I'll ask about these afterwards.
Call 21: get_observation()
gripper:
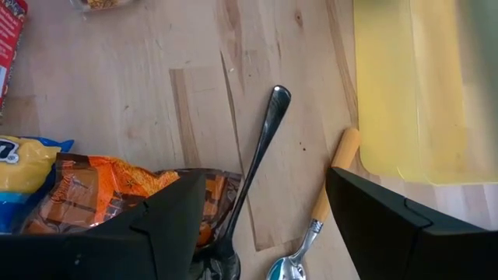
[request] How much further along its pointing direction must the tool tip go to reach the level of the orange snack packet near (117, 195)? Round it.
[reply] 0.04 meters
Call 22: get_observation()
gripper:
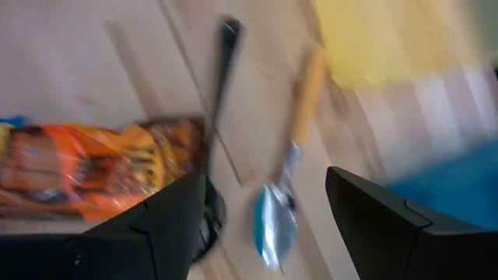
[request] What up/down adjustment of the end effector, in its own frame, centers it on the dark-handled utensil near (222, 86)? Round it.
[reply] Up: 0.02 meters
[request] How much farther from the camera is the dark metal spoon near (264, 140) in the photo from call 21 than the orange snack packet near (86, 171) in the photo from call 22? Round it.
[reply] 0.06 meters
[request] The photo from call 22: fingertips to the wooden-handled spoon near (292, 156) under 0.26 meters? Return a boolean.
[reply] True
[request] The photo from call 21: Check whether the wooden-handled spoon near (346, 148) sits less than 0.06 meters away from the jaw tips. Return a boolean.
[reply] False
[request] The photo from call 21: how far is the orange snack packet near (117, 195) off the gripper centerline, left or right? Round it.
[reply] Left: 0.09 meters
